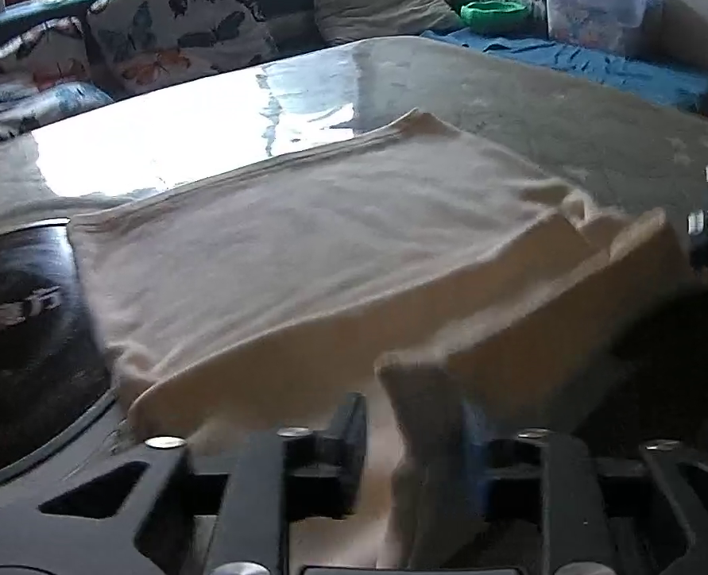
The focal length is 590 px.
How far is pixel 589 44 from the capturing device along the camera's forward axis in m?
1.85

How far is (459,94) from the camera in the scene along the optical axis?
0.52 meters

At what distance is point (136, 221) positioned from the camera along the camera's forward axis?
34.1cm

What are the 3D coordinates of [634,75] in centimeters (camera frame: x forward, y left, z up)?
(158.0, -85.7, 65.7)

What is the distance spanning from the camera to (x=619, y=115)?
46.9 cm

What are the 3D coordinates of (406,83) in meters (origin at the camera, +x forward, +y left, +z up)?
(0.552, -0.049, 0.201)

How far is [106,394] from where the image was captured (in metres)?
0.23

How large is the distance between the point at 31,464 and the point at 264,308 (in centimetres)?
12.5

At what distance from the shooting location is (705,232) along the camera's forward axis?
199 mm

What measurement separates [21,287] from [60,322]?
54 mm

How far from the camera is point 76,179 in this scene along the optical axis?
1.353 feet

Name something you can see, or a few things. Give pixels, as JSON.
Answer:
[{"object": "glass-topped table", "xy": [488, 80]}]

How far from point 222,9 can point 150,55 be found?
30.4 centimetres

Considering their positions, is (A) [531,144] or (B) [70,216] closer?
(B) [70,216]

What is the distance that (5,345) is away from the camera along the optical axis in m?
0.26

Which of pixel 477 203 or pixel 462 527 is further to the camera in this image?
pixel 477 203

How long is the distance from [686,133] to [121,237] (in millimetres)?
450

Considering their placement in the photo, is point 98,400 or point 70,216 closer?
point 98,400
